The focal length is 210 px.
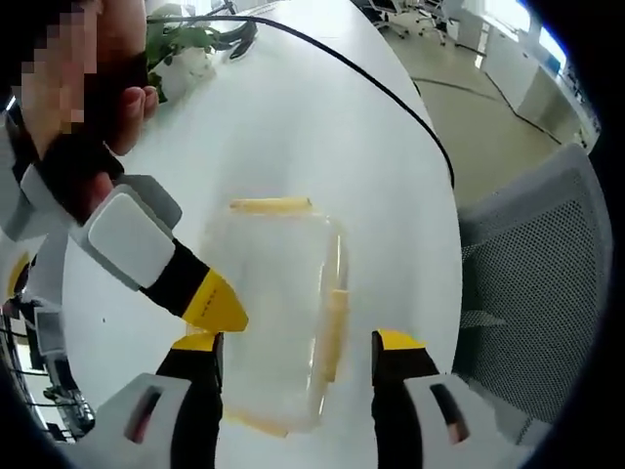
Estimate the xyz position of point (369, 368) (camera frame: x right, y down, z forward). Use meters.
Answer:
(0.062, 0.129, 0.167)

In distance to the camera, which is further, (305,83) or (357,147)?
(305,83)

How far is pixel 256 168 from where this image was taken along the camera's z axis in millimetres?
250

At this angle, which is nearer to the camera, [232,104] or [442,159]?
[442,159]

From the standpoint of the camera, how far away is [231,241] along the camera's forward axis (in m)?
0.231

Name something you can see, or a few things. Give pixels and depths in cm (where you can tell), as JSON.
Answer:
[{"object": "grey mesh chair", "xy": [538, 282]}, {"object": "white tabletop", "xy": [322, 127], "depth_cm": 24.6}, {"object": "clear container", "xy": [278, 312]}]

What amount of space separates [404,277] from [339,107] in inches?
9.39

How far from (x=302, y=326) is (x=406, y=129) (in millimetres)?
268

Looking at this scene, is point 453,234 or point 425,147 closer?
point 453,234

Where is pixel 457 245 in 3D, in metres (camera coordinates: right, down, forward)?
(0.160, 0.009, 0.177)

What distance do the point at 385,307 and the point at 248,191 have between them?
0.202 meters

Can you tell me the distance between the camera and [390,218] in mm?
200

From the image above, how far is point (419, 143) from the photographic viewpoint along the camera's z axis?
21.4cm

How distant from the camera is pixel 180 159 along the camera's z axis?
11.70 inches

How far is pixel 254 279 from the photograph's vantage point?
21.4cm

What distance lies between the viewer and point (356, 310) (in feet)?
0.607

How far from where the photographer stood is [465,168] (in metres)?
0.923

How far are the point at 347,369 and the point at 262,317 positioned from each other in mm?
103
